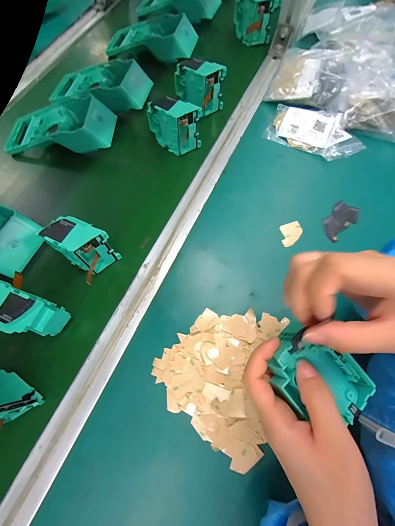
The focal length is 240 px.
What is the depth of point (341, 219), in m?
0.36
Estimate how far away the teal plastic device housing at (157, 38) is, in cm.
50.6
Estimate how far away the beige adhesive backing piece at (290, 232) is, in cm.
35.5
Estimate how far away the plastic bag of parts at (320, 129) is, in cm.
41.5
